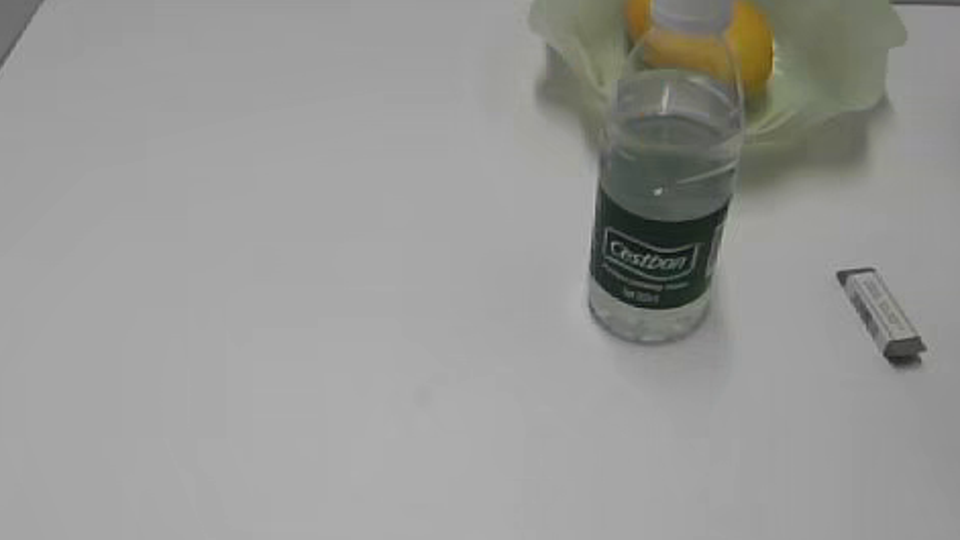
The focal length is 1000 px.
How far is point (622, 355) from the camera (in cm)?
47.1
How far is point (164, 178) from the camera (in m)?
0.546
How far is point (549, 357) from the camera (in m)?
0.468
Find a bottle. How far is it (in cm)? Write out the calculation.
Location: (673, 129)
Edges: (606, 133), (737, 159)
Span in pixels = √((737 - 606)² + (159 - 133)²) = 134 px
True span ≈ 5.4 cm
Distance from the camera = focal length × true span / span in pixels = 1000 × 5.4 / 134 = 40.3 cm
